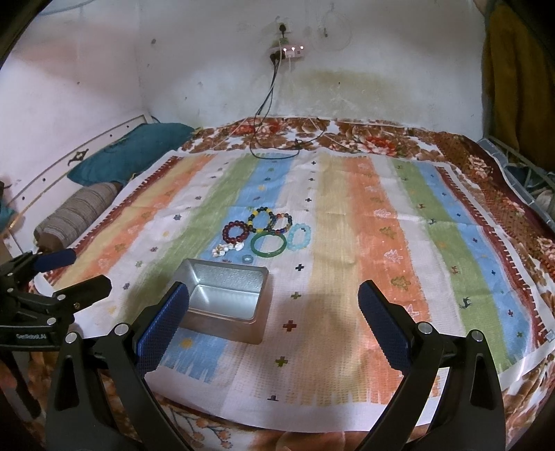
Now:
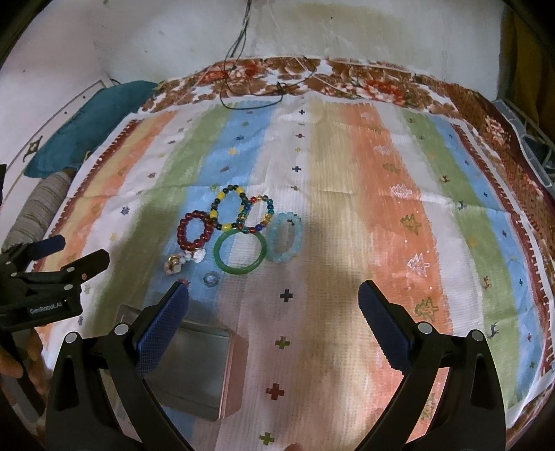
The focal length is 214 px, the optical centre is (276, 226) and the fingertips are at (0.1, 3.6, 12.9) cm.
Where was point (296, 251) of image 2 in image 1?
[306, 245]
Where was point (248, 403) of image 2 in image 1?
[268, 336]
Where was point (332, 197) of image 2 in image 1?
[331, 216]
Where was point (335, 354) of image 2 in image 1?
[332, 301]
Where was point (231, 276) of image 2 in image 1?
[262, 258]
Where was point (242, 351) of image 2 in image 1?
[267, 301]
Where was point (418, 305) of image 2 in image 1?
[393, 279]
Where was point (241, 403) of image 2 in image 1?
[263, 336]
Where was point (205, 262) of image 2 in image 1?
[243, 250]
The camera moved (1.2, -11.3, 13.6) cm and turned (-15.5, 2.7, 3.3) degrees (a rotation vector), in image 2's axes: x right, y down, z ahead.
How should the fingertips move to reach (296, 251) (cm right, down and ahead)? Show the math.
Match in image 1: (306, 245)
Lens distortion: small
Corrected for the turn = (306, 245) rotated by (15.5, -2.7, -3.3) degrees = (295, 185)
Parallax in y = 185 − 251 = -66 px
Pixels from centre = 185 − 226 = -41 px
Depth = (focal length × move down − pixels from centre × move ahead) / parallax = (214 × (-11.3) − (-41) × 13.6) / (-66) = (-2418.2 − (-557.6)) / (-66) = -1860.6 / (-66) = 28.2 cm
Right of the camera = (x − centre x) × depth / focal length = (296 − 276) × 28.2 / 214 = 2.6 cm
Down from the camera = (y − centre y) × depth / focal length = (251 − 226) × 28.2 / 214 = 3.3 cm
From the fingertips = (right, down, depth) − fingertips = (2.6, 3.3, 28.2) − (0.1, 3.6, 12.9) = (2.5, -0.3, 15.3) cm
Would closing now pinch that exact spot? no
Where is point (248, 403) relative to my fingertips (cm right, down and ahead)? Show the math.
Match in image 1: (268, 336)
Lens distortion: too large to triangulate
Depth ≈ 16.9 cm
Right of the camera ≈ -3.0 cm
Down from the camera ≈ 19.0 cm
From the fingertips = (right, down, depth) − fingertips = (-3.0, 19.0, 16.9) − (0.1, 3.6, 12.9) = (-3.1, 15.4, 4.0) cm
Would closing now pinch that exact spot? no
